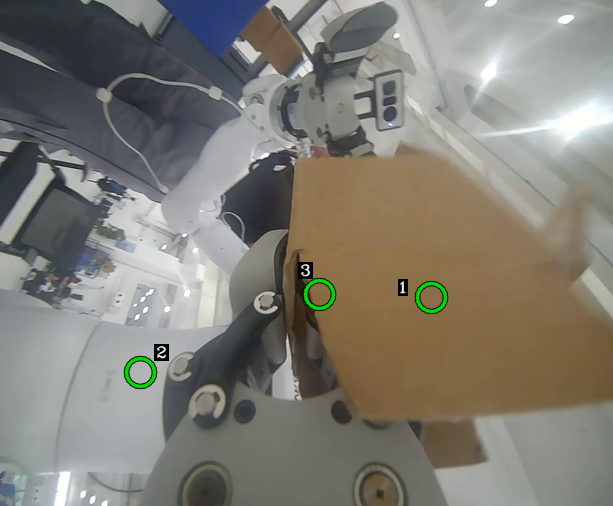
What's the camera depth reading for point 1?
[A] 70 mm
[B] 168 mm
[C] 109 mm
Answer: A
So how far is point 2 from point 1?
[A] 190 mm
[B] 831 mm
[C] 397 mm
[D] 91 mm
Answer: C
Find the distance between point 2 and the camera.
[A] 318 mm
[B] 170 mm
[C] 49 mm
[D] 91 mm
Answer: A
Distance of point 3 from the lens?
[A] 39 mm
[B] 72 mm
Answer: B
